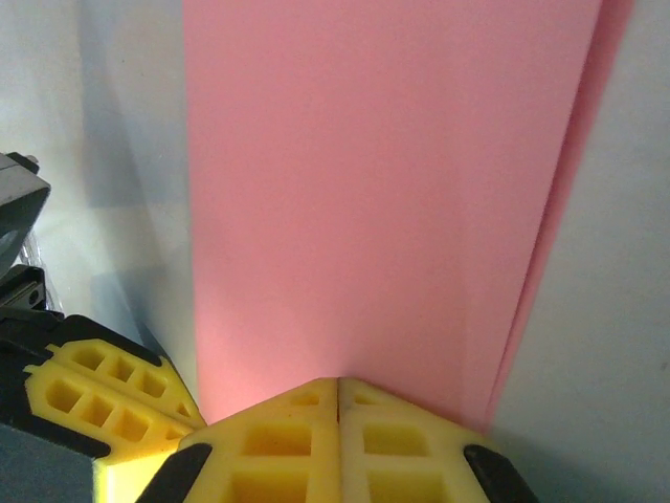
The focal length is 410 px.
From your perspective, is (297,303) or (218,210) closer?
(297,303)

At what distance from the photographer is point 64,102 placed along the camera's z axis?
0.223 m

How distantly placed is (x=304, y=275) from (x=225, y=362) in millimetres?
56

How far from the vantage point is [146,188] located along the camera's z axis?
16.1 cm

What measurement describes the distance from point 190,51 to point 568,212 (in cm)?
11.4

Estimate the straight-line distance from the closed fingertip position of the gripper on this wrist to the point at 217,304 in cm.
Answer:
5.9

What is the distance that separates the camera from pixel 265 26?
9.7cm

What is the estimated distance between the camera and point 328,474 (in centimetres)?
5.7

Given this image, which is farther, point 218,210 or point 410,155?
point 218,210

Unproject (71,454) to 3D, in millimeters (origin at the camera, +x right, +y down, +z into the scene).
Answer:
(-78, 60, 121)

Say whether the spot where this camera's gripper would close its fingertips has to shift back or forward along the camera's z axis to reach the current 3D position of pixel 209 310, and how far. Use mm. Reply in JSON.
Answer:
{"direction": "forward", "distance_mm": 45}

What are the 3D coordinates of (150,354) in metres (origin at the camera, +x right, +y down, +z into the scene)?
(-0.074, 0.042, 0.166)

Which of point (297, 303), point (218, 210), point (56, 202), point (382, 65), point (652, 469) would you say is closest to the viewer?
point (652, 469)

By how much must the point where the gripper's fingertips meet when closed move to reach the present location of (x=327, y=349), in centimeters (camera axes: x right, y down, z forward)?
(-0.3, -1.0, 0.5)

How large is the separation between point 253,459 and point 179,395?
4.42 inches

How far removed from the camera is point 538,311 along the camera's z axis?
2.47 inches

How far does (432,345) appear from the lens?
0.077m

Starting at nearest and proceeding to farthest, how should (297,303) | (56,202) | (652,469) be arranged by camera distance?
(652,469) < (297,303) < (56,202)

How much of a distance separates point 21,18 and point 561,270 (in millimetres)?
345

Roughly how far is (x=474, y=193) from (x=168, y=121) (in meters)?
0.113

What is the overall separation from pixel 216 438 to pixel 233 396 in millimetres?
74

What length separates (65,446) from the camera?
0.394ft

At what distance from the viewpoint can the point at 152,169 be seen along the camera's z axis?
154mm

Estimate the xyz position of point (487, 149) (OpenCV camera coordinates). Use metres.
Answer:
(0.024, -0.016, 0.064)

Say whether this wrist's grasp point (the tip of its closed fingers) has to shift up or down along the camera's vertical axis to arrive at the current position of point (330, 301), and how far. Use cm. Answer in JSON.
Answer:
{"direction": "up", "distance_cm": 2.2}

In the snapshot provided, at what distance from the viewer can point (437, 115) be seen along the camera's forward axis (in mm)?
69
